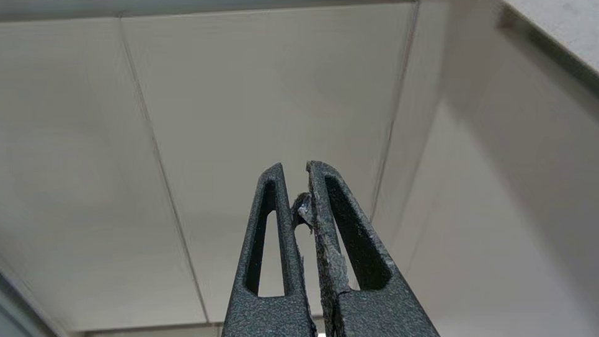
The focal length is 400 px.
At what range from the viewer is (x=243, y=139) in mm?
536

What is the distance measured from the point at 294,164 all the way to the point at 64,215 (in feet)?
1.20

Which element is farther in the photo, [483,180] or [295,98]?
[295,98]

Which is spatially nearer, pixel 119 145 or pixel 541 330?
pixel 541 330

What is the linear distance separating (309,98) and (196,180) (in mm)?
207

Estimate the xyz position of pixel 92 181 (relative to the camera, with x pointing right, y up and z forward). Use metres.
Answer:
(-0.298, -0.018, 0.554)

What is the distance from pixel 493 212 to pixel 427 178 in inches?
6.27

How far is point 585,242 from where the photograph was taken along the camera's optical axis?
29.6cm

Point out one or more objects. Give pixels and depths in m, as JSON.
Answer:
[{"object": "pale cabinet doors", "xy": [259, 147], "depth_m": 0.548}]

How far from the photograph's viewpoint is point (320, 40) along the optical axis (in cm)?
45.6

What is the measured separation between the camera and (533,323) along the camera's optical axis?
359 mm

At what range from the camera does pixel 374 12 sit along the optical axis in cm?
44.2

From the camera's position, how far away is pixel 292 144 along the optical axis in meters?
0.55

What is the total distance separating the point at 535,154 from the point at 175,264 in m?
0.59

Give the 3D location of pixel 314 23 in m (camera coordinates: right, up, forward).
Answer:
(0.014, 0.157, 0.443)

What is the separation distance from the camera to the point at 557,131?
1.037ft

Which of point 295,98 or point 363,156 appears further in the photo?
point 363,156

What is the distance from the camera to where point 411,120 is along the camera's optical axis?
54.6 centimetres
